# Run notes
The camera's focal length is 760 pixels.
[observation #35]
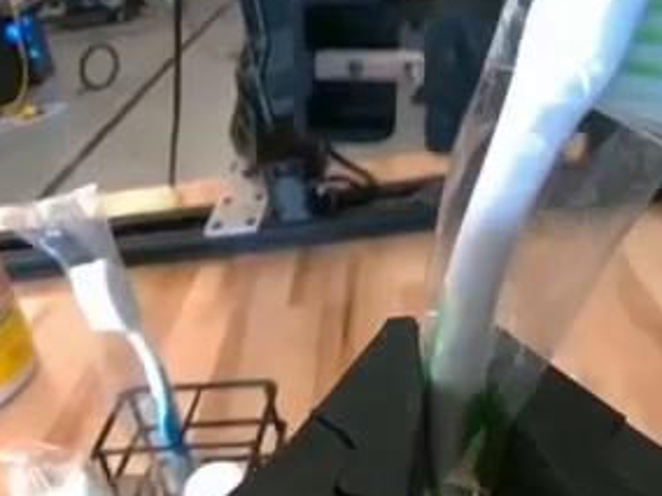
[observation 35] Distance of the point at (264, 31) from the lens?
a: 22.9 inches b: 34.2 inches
a
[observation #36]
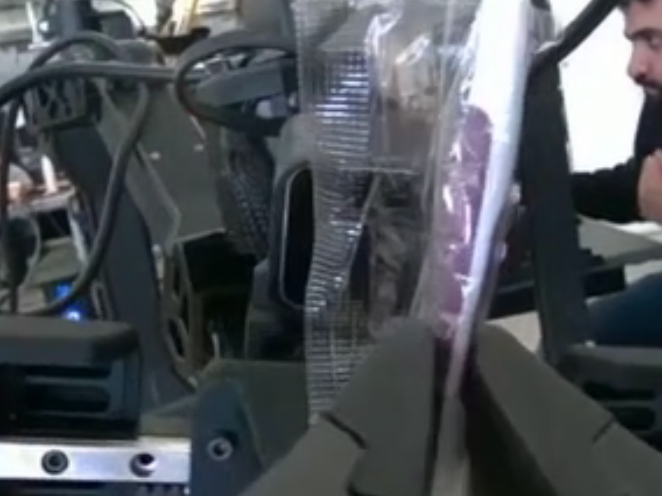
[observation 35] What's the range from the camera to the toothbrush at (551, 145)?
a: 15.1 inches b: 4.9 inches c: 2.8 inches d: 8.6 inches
c
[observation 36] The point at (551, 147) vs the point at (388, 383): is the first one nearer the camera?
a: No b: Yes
a
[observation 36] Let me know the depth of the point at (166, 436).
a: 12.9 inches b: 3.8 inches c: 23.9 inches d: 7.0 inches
d
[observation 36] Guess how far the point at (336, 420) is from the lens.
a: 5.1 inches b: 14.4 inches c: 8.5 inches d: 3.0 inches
d
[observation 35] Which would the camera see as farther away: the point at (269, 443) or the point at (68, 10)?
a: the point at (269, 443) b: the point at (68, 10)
b
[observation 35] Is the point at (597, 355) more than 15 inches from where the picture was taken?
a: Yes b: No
a
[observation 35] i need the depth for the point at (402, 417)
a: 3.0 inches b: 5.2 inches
a
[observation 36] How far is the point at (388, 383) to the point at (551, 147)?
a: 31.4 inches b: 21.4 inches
b
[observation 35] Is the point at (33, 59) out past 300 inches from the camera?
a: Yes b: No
b
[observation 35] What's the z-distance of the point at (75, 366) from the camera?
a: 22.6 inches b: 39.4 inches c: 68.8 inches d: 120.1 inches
a
